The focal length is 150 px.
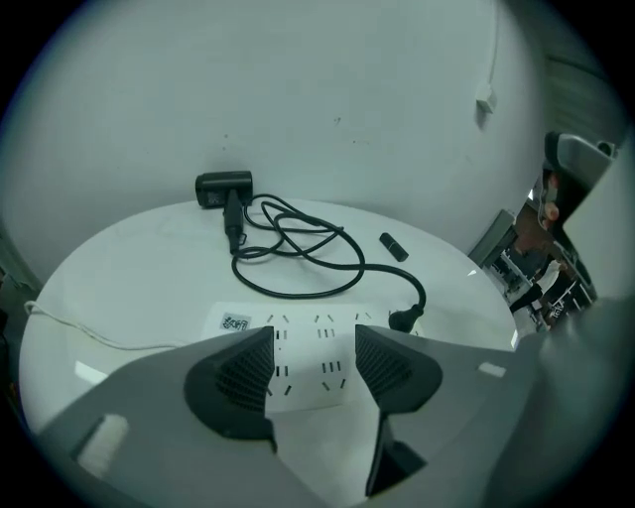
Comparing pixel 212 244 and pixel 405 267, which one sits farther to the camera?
pixel 405 267

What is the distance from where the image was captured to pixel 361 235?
0.317 meters

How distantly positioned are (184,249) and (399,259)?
0.379 meters

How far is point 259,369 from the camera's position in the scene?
0.068 meters

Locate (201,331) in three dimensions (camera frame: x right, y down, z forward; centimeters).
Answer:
(-11.5, 7.9, 11.6)

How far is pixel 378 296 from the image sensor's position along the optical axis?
200mm

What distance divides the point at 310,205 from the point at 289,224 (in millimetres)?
111

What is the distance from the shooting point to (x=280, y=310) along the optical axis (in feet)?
0.513

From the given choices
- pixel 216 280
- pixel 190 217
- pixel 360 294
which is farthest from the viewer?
pixel 190 217

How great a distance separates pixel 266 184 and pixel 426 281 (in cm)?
41.8

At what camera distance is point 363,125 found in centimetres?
29.1

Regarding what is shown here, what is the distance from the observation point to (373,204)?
0.452 metres

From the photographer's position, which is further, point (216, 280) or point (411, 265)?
point (411, 265)

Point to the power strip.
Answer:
(319,375)

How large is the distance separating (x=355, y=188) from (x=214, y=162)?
37.2 cm

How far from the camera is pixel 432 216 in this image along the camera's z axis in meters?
0.546

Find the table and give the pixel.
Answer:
(130, 268)

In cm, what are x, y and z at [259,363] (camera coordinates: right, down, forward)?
(-3.3, 6.2, 6.9)

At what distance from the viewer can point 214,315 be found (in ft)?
0.436
